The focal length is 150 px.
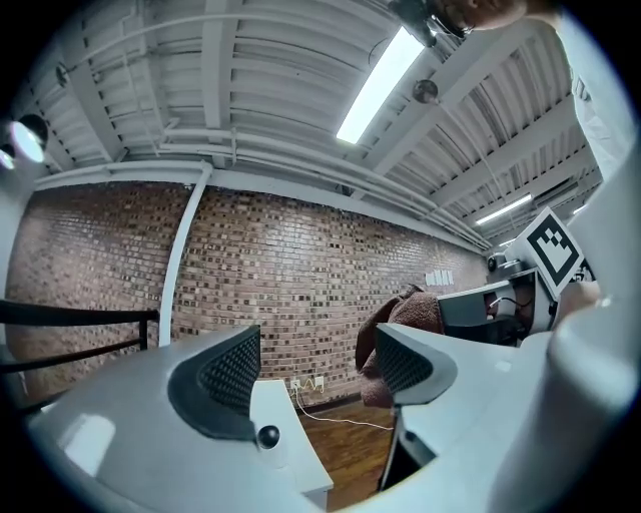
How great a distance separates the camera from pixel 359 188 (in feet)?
6.091

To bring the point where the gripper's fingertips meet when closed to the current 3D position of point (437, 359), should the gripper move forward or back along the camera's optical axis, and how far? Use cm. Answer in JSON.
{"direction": "back", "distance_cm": 5.2}

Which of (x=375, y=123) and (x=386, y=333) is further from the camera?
(x=375, y=123)

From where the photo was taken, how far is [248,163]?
1.694 metres

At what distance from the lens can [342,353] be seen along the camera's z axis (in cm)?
140.2

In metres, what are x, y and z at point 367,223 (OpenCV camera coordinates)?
(0.676, -0.410, 2.059)

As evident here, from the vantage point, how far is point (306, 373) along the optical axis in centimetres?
122.5

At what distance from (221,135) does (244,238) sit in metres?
1.036

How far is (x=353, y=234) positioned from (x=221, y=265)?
152.3 centimetres

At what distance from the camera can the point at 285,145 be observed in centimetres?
126.7

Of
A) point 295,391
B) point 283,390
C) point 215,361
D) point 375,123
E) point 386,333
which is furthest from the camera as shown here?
point 375,123

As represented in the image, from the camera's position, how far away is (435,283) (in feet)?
7.563

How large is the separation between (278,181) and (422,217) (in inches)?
105.15

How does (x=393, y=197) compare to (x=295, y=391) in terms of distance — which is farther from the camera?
(x=393, y=197)

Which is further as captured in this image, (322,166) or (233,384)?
(322,166)

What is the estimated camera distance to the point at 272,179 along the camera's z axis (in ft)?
5.657

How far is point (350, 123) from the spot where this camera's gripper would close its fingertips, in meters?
1.310

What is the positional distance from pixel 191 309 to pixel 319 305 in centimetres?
120.3

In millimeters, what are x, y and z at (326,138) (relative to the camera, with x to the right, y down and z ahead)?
(83, -1371, 1563)

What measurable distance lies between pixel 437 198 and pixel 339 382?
3.154 meters

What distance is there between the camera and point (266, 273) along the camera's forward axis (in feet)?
4.589

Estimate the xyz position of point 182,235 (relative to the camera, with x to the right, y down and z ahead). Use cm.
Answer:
(-119.5, -14.9, 106.0)

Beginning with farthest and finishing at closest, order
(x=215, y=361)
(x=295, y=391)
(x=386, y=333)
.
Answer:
(x=295, y=391)
(x=386, y=333)
(x=215, y=361)

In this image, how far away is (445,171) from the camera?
1820 mm

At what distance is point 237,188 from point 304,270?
119.3cm

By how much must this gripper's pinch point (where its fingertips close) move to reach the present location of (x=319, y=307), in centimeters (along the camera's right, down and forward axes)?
(0.1, 49.6, 136.9)

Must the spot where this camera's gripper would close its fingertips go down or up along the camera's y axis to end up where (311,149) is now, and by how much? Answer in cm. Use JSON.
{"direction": "up", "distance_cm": 108.0}
